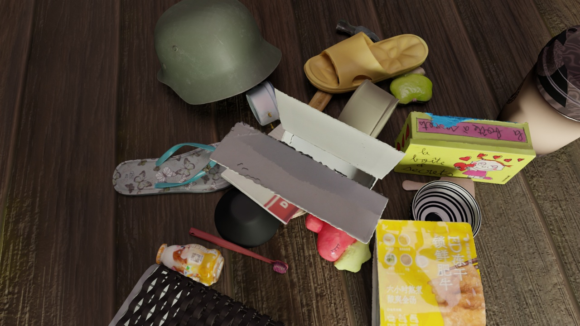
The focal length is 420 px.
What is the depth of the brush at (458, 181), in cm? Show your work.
Edge pixels: (402, 181), (475, 189)
Real span across the line of sight ~ 14.1 cm
Span in the image = sqrt((475 - 402)**2 + (189 - 181)**2) = 73 px
Distance from the camera = focal length * real span / span in the image = 420 * 14.1 / 73 = 81.1 cm
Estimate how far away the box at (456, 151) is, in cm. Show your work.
Edge pixels: (394, 142), (535, 157)
Real span across the line of sight ~ 26.7 cm
Span in the image = sqrt((535 - 394)**2 + (157 - 142)**2) = 142 px
Distance from the camera = focal length * real span / span in the image = 420 * 26.7 / 142 = 79.0 cm
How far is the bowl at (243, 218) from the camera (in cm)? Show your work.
Edge pixels: (218, 201), (269, 239)
Real span across the line of sight ~ 11.7 cm
Span in the image = sqrt((269 - 218)**2 + (239 - 201)**2) = 64 px
Distance from the camera = focal length * real span / span in the image = 420 * 11.7 / 64 = 76.8 cm
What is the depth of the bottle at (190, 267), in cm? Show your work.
Edge pixels: (160, 245), (221, 273)
Real span across the line of sight ~ 11.3 cm
Span in the image = sqrt((221 - 160)**2 + (273 - 245)**2) = 67 px
Distance from the camera = focal length * real span / span in the image = 420 * 11.3 / 67 = 70.8 cm
